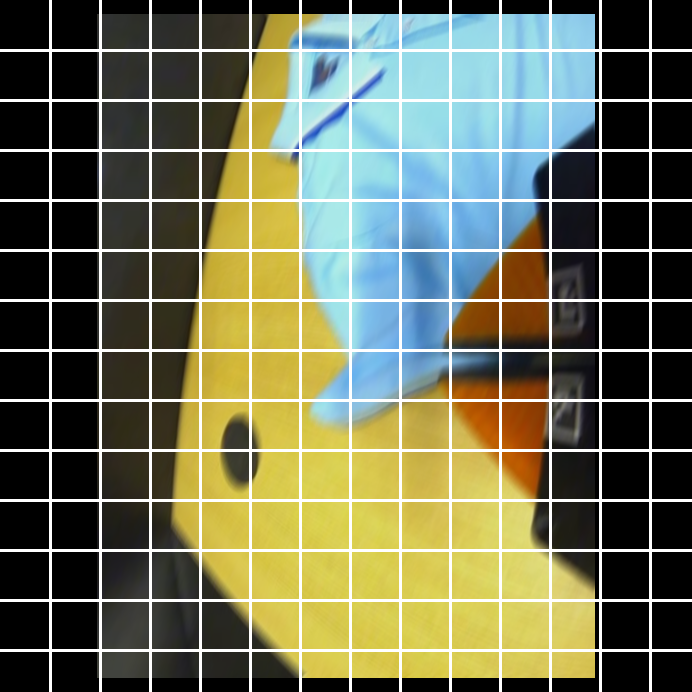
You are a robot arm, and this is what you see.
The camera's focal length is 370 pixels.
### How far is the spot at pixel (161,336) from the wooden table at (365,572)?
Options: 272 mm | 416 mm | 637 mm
272 mm

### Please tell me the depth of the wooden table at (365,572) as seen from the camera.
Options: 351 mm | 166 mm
166 mm

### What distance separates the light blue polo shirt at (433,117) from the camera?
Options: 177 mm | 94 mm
177 mm

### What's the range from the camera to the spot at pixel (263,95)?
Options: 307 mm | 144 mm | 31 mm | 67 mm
307 mm

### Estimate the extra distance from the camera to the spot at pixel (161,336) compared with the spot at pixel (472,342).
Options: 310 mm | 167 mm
167 mm

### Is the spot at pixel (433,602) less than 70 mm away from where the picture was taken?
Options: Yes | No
No

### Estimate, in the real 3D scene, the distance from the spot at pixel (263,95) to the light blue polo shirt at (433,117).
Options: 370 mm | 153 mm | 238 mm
238 mm

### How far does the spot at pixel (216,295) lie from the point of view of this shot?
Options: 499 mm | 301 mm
301 mm

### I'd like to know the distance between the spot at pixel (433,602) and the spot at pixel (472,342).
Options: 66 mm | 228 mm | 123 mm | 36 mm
123 mm

